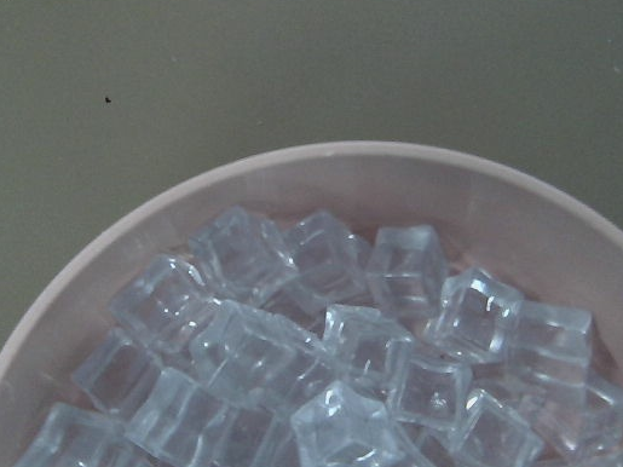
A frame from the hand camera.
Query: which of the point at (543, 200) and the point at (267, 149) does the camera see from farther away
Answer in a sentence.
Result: I'd go with the point at (267, 149).
